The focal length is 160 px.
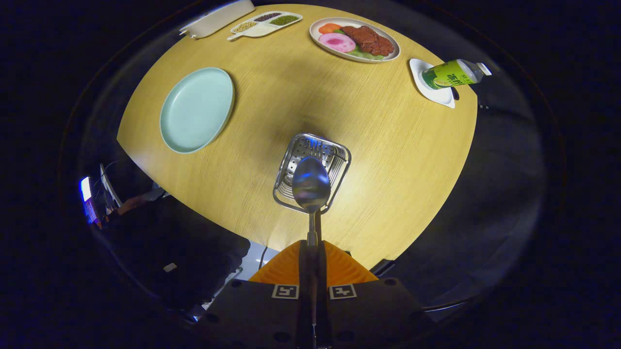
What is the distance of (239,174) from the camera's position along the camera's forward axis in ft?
0.921

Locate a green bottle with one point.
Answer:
(453,73)

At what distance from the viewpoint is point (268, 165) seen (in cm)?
27.8

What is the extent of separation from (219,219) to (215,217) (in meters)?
0.011

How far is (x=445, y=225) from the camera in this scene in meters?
0.565

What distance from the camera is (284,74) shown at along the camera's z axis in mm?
229

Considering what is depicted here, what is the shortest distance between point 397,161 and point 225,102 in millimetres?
356

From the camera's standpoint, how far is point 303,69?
0.227 m

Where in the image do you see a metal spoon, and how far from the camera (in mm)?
[311,184], 140 mm

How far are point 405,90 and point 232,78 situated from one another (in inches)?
14.04

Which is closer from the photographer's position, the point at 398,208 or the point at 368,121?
the point at 368,121

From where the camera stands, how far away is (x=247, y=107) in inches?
9.63

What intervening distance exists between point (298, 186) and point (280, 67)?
0.893 feet

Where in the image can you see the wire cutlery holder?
[335, 152]

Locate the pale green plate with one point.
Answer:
[196, 109]

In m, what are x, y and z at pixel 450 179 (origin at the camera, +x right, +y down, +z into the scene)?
(0.351, -0.005, 0.297)

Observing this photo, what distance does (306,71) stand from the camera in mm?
229

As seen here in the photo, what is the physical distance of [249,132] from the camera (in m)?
0.259

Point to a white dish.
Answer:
(216, 18)

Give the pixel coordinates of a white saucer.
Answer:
(439, 94)

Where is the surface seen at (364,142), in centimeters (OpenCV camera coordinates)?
(9.0, -8.0, 27.1)

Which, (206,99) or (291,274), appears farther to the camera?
(206,99)

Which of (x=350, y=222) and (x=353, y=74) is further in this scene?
(x=350, y=222)
